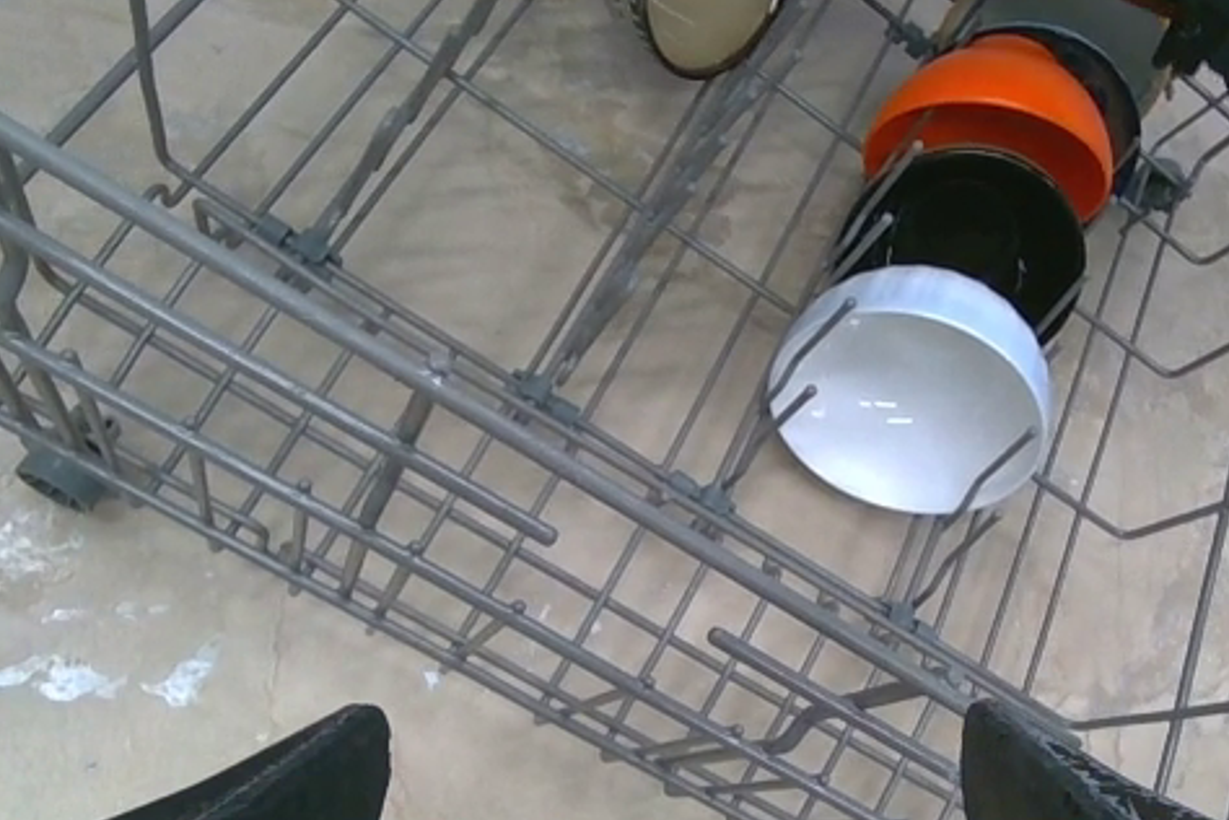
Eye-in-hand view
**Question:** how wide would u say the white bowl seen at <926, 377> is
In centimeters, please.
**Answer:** To fit around the white bowl seen at <926, 377>, the fingers should spread 11.5 centimeters.

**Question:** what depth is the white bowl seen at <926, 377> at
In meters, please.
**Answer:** The depth of the white bowl seen at <926, 377> is 0.424 meters.

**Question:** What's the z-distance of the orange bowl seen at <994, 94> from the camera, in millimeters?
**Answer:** The orange bowl seen at <994, 94> is at a depth of 425 millimeters.

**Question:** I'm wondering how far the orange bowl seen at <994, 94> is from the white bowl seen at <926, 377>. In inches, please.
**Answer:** The distance from the white bowl seen at <926, 377> to the orange bowl seen at <994, 94> is 4.9 inches.

